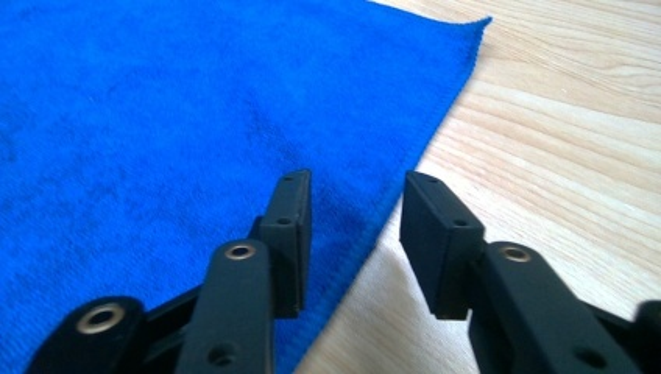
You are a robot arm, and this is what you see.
Operator: From the camera's point of view, is the spot at (565, 16) or the cloth at (155, 100) farther away?
Robot: I'd go with the spot at (565, 16).
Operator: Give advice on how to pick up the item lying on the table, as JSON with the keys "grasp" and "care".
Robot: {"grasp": "pinch a corner or a free edge between the fingertips", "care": "lift slowly so that it doesn't slip or bunch up"}
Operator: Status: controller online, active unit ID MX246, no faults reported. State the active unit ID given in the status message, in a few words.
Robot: MX246
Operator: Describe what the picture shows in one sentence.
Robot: A bright blue cloth lies on a light wood-grain surface, with the two black fingers of an open gripper in the foreground.
Operator: From the cloth at (155, 100), how far is the spot at (596, 256)? Give it in metres.
Robot: About 0.194 m apart.
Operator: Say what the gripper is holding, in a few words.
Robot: Nothing; the jaws are open.
